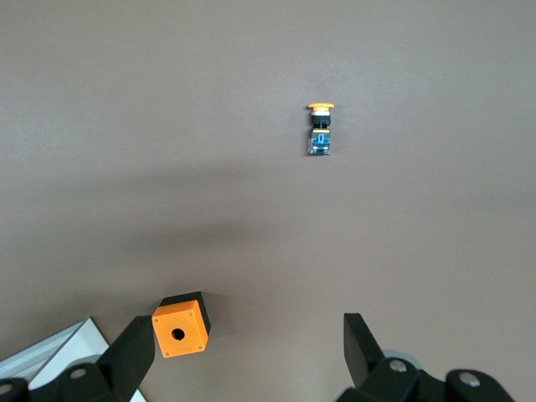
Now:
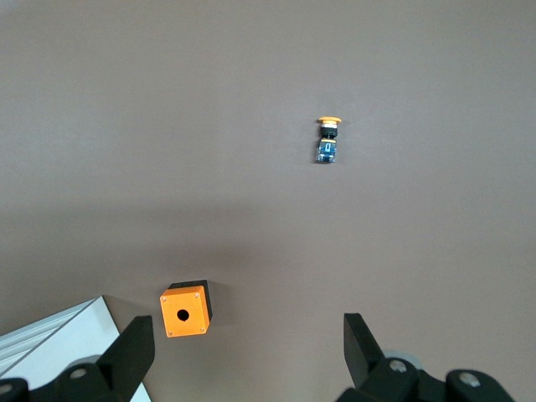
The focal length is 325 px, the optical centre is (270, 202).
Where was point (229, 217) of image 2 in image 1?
[218, 223]
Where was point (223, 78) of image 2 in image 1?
[194, 66]
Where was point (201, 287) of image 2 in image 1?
[195, 302]
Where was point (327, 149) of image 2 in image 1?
[321, 141]
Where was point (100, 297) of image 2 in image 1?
[88, 319]
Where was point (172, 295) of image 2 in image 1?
[165, 314]
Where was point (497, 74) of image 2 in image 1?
[512, 34]
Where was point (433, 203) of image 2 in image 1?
[441, 190]
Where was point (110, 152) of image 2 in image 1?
[77, 163]
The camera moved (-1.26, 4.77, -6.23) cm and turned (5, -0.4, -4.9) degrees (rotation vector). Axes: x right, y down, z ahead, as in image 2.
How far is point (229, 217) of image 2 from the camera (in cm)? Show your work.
Match in image 1: (218, 223)
Lens distortion: small
Corrected for the turn = (218, 223) rotated by (-5, 0.4, 4.9) degrees = (217, 247)
Parallax in y = 247 − 217 = 30 px
Pixels from centre = 247 − 202 = 45 px
Depth = (focal length × move down − pixels from centre × move ahead) / parallax = (325 × 4.77 − 45 × (-6.23)) / 30 = (1550.25 − (-280.35)) / 30 = 1830.6 / 30 = 61.0 cm
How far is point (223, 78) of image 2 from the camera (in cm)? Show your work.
Match in image 1: (194, 66)
Lens distortion: small
Corrected for the turn = (194, 66) rotated by (-5, 0.4, 4.9) degrees = (209, 93)
Parallax in y = 93 − 78 = 15 px
Pixels from centre = 93 − 202 = -109 px
Depth = (focal length × move down − pixels from centre × move ahead) / parallax = (325 × 4.77 − (-109) × (-6.23)) / 15 = (1550.25 − 679.07) / 15 = 871.18 / 15 = 58.1 cm
